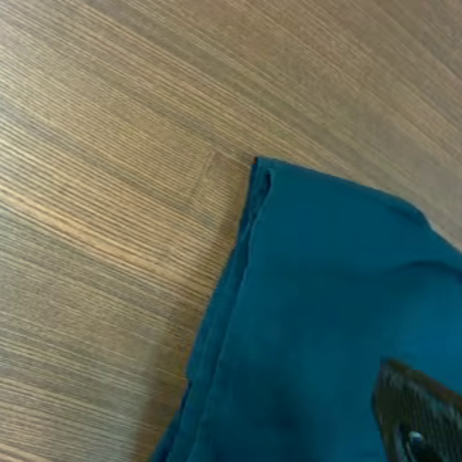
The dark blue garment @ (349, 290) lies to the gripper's right.
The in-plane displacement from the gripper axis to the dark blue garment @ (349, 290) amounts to 5in right and 4in down.
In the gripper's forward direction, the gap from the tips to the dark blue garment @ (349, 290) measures 8in.
